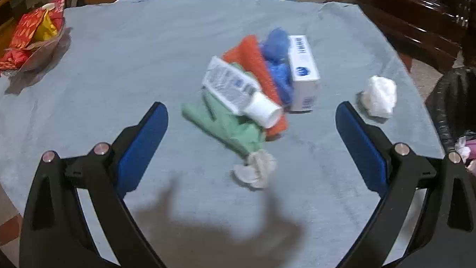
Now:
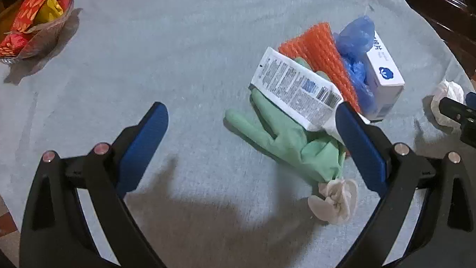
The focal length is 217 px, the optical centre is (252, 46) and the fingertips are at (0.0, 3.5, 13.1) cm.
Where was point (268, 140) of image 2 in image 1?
[208, 123]
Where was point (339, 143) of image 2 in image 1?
[259, 124]
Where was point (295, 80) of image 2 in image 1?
[230, 79]
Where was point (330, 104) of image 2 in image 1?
[251, 95]
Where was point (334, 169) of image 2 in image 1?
[254, 143]
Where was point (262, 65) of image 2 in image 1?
[209, 70]
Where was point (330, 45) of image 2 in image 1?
[256, 51]
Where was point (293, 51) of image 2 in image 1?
[231, 58]
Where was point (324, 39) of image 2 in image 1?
[250, 47]
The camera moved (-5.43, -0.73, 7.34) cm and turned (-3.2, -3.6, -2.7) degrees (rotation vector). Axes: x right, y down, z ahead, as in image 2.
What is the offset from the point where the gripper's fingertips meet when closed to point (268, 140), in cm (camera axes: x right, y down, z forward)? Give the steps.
Match in image 1: (208, 123)
Lens distortion: small
Corrected for the turn = (208, 123) rotated by (3.2, 3.6, 2.7) degrees = (219, 107)
Parallax in x = 219 - 268 = -49 px
Pixels from centre = 219 - 252 = -33 px
Depth = (focal length * move right - pixels from centre * move ahead) / parallax = (217 * (-5.43) - (-33) * 7.34) / (-49) = (-1178.31 - (-242.22)) / (-49) = -936.09 / (-49) = 19.1 cm
Right of the camera ~ 1.5 cm
Down from the camera ~ 8.9 cm
Offset = (right, down, depth) - fingertips = (1.5, 8.9, 19.1) - (0.0, 3.5, 13.1) = (1.5, 5.4, 6.0) cm
Is that point where the fingertips would close? no
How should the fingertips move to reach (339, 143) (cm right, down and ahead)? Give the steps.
Match in image 1: (259, 124)
Lens distortion: too large to triangulate
Depth ~ 15.8 cm
Right of the camera ~ 7.3 cm
Down from the camera ~ 8.1 cm
Offset = (right, down, depth) - fingertips = (7.3, 8.1, 15.8) - (0.0, 3.5, 13.1) = (7.3, 4.6, 2.7) cm
Is that point where the fingertips would close? no
